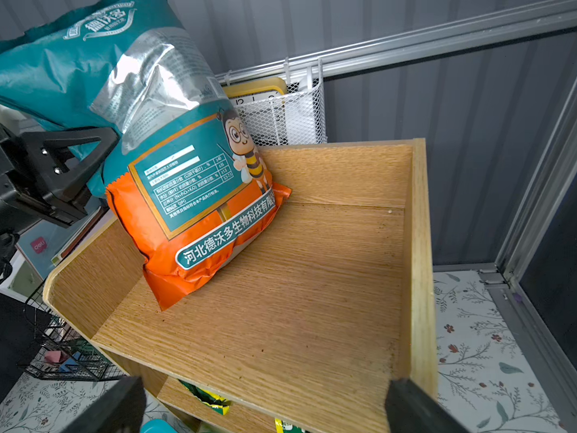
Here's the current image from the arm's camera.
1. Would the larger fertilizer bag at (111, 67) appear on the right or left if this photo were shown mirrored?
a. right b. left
a. right
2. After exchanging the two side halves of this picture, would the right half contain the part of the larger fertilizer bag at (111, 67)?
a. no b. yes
b. yes
